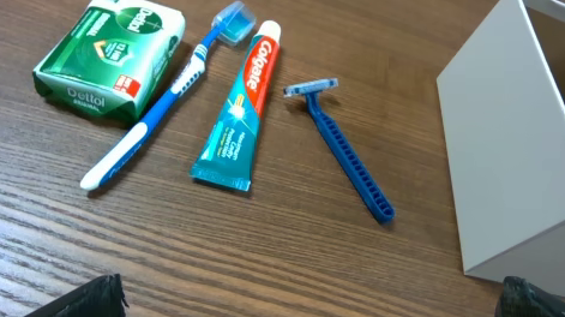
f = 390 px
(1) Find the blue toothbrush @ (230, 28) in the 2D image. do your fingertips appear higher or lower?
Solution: The fingertips are lower in the 2D image.
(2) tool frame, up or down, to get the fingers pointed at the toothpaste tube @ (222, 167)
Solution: To aim directly at the toothpaste tube @ (222, 167), the end effector must shift, in its own frame, down.
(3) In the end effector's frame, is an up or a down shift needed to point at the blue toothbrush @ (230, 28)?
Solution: For pointing at the blue toothbrush @ (230, 28), the required vertical shift in the gripper's own frame is up.
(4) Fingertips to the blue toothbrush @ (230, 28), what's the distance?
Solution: The distance from the fingertips to the blue toothbrush @ (230, 28) is 24.6 centimetres.
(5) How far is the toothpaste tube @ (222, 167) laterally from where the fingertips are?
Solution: The left-right offset of the toothpaste tube @ (222, 167) with respect to the end effector is 5.2 centimetres left.
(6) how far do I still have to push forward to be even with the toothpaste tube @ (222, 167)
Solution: The along-axis distance from the fingertips to the toothpaste tube @ (222, 167) works out to 13.0 centimetres.
